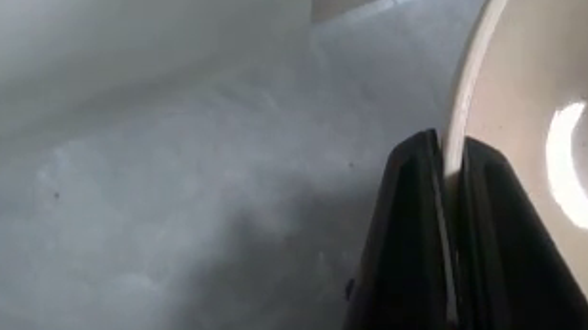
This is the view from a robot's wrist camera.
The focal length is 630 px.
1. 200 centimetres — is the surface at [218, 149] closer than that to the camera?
yes
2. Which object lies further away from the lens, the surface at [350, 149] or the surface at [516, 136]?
the surface at [350, 149]
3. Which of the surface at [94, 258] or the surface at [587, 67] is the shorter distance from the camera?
the surface at [587, 67]
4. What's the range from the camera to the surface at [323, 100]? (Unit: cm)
65.7 centimetres
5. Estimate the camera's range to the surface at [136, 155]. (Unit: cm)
64.7 centimetres
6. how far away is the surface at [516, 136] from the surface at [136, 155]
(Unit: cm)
54.3 centimetres
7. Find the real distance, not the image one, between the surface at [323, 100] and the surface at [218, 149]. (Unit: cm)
11.9 centimetres
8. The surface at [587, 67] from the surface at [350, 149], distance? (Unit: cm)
51.5 centimetres
